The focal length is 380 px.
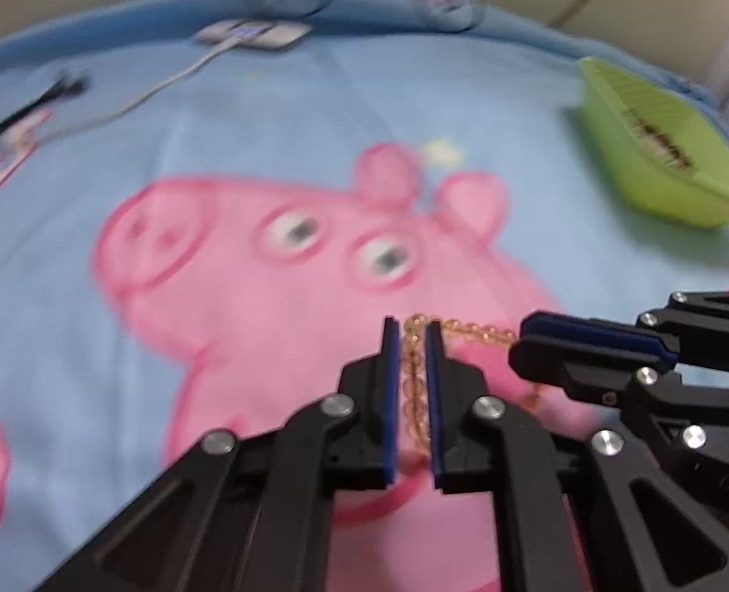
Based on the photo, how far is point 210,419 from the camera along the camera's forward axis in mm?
129

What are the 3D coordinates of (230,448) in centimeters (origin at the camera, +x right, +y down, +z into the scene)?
(-2.8, 3.2, 7.1)

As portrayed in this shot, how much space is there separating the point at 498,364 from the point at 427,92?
20.8cm

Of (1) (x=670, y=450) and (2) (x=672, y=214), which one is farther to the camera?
(2) (x=672, y=214)

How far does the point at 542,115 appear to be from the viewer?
0.879 ft

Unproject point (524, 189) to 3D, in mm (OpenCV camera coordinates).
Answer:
(97, -64, 211)

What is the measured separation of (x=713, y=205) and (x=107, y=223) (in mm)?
382

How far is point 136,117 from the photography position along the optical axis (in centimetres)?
20.5

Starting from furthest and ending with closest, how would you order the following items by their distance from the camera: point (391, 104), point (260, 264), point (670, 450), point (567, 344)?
1. point (391, 104)
2. point (260, 264)
3. point (567, 344)
4. point (670, 450)

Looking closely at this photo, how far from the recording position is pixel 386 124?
8.90 inches

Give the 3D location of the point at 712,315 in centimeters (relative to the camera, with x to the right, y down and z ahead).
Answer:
(13.7, 1.4, 10.6)

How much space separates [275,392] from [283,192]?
10.1 centimetres

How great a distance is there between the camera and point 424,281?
0.171 meters

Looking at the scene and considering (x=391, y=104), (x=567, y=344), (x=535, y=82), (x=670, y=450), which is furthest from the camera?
(x=535, y=82)

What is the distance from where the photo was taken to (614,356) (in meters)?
0.103

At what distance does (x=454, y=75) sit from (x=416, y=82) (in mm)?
44

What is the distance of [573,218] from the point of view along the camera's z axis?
0.205 m

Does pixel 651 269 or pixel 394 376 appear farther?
pixel 651 269

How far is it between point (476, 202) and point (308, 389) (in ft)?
0.438

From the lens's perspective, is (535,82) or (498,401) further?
(535,82)

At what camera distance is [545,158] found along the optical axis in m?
0.234

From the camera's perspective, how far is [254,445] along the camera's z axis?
7.8 centimetres
